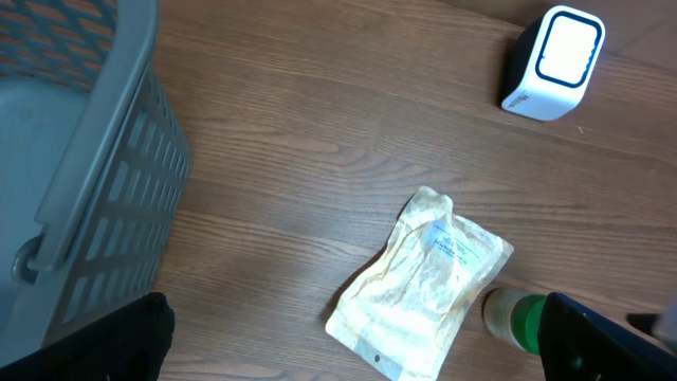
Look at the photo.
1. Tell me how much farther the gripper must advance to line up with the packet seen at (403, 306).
Around 240 millimeters forward.
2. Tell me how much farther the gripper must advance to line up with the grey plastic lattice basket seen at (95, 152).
Around 81 millimeters forward.
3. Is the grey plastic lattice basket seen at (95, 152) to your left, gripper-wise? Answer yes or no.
Yes
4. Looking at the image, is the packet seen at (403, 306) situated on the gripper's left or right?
Confirmed: right.
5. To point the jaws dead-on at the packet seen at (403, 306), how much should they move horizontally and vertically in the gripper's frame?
Go 77 millimeters right and 234 millimeters down.
